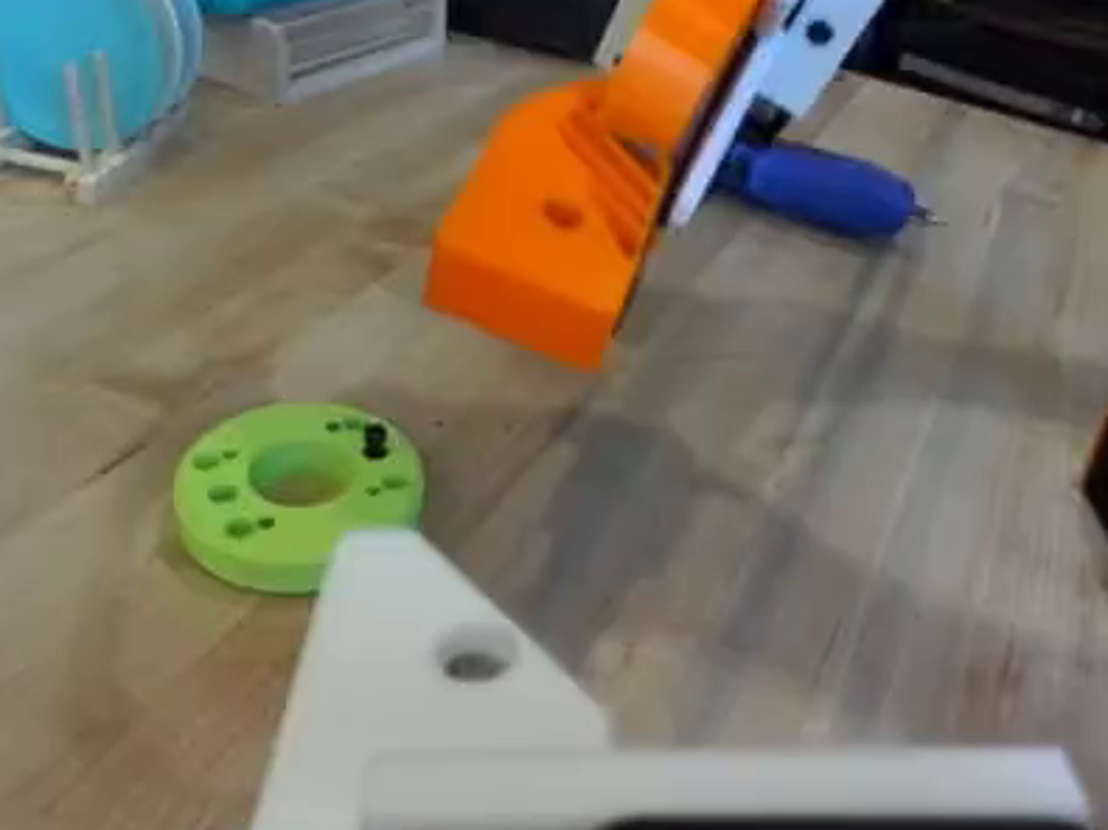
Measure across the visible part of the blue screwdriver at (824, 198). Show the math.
True size ≈ 4.6 cm
Edge pixels: (816, 225), (839, 155)
Apparent size = √((839 - 816)² + (225 - 155)²) = 74 px
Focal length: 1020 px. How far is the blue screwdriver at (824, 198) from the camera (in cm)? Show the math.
Distance = focal length · true size / apparent size = 1020 · 4.6 / 74 = 63.4 cm
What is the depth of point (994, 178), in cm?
78.6
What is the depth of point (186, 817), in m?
0.292
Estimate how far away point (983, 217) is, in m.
0.723
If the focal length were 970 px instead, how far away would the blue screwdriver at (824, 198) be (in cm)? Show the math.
Distance = focal length · true size / apparent size = 970 · 4.6 / 74 = 60.3 cm
